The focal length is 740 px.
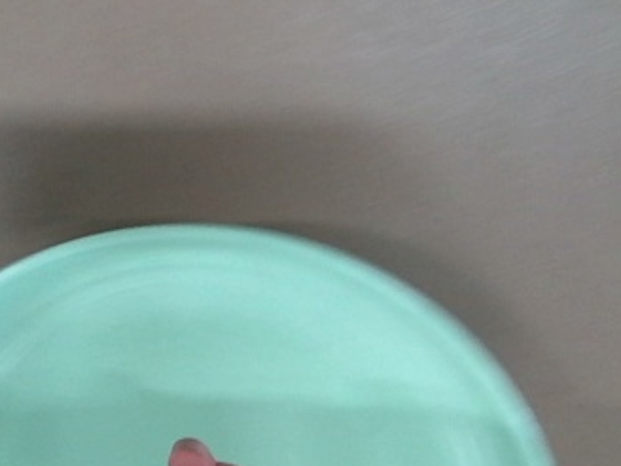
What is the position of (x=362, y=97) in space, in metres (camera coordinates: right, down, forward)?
(0.014, -0.036, 0.198)

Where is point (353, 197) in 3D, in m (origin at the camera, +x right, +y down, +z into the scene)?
(0.011, -0.010, 0.203)

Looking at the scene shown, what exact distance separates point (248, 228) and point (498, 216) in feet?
0.225

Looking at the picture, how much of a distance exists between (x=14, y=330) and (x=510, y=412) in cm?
13.5

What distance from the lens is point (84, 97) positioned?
0.650ft

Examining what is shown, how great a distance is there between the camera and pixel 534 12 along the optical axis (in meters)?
0.195

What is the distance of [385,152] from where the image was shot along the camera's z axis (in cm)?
20.1

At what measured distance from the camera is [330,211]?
0.669 feet

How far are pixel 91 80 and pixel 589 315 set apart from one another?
0.153m

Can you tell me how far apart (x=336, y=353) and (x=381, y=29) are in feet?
0.288

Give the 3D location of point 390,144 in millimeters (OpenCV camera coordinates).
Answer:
(21, -24, 201)

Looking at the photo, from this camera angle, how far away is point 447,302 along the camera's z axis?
208 millimetres

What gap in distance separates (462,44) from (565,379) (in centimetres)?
9.8

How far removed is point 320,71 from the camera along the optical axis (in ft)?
0.647

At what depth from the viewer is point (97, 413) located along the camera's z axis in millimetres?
207

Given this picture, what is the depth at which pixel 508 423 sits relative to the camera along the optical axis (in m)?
0.193

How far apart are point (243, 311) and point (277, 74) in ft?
0.212

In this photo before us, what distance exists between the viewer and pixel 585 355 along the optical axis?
211mm
